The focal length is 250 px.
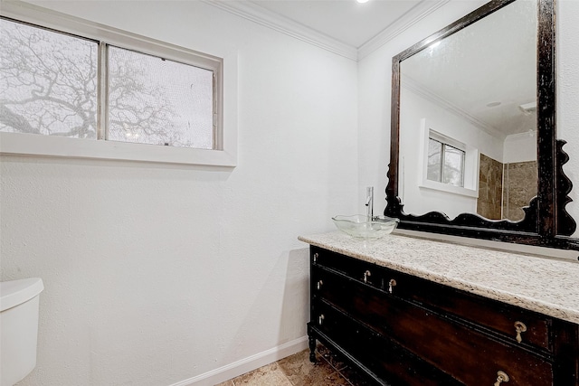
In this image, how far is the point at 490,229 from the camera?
1.25 meters

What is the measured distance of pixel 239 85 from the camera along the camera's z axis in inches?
63.2

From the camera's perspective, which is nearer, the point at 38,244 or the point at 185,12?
the point at 38,244

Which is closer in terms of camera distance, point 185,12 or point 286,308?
point 185,12

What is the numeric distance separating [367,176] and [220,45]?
1.42 meters

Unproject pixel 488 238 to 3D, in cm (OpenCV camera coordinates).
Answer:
(101, 23, 125)

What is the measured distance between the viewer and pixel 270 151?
171 cm

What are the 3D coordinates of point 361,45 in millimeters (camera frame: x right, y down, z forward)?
(600, -1230, 2057)

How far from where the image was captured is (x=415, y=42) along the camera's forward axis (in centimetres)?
168

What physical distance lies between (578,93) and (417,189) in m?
0.81

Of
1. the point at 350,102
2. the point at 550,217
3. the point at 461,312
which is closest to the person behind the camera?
the point at 461,312

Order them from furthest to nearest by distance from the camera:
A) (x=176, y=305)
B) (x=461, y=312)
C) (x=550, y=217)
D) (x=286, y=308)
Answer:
(x=286, y=308) → (x=176, y=305) → (x=550, y=217) → (x=461, y=312)

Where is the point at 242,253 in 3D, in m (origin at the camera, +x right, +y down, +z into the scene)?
(-0.31, 0.40, 1.61)

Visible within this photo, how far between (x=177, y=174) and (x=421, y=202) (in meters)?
1.53

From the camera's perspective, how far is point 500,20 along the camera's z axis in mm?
1254

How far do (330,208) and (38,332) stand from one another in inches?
70.3

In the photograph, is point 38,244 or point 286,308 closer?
point 38,244

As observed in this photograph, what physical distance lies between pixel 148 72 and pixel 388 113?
5.33ft

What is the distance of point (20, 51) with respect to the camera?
117cm

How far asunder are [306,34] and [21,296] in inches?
85.2

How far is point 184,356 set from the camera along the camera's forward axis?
4.73ft

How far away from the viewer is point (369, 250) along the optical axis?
122 centimetres

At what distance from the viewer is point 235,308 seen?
5.20 feet
